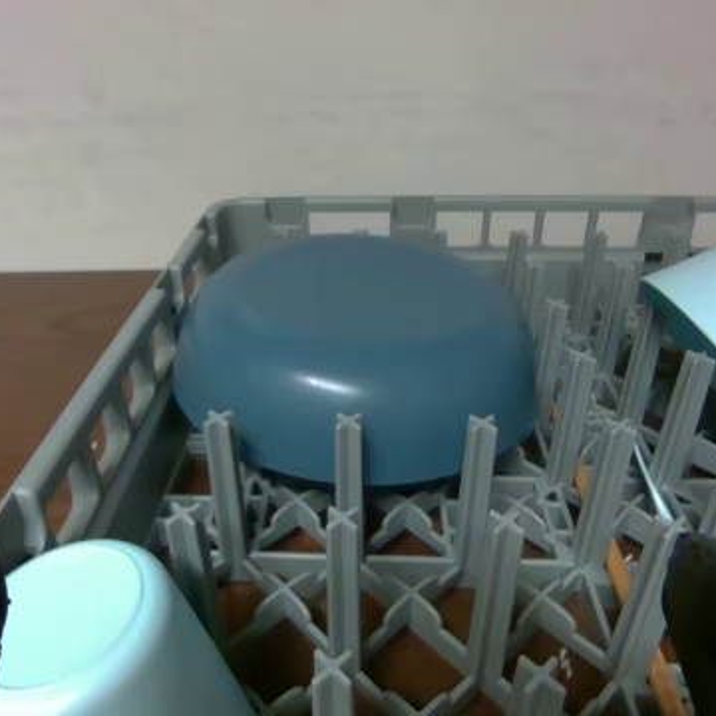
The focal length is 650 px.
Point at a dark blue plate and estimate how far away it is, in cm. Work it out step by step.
Pixel: (345, 325)
Edges: (176, 359), (532, 359)
Size in the image = 532 − 176 = 356 px
True size ≈ 17.6 cm
Depth = focal length × true size / size in the image = 650 × 17.6 / 356 = 32.1 cm
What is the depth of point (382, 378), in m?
0.28
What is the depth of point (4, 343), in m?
0.51
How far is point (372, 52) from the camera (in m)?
0.51
